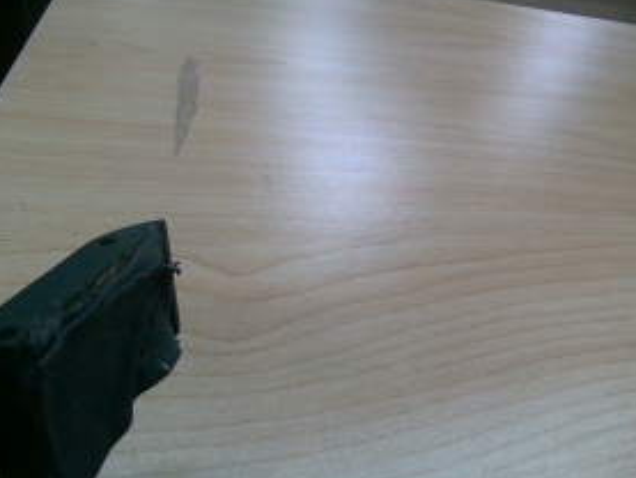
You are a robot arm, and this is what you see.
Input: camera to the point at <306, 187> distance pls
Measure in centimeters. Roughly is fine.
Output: Roughly 20 centimeters from the viewpoint.
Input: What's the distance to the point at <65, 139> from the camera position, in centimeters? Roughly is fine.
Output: Around 20 centimeters.
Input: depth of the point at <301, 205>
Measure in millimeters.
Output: The camera is 193 millimeters from the point at <301, 205>.
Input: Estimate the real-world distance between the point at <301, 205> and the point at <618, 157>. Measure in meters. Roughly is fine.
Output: I'd say 0.19 meters.
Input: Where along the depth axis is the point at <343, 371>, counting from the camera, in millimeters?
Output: It's about 141 millimeters away.
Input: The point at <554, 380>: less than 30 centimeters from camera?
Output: yes
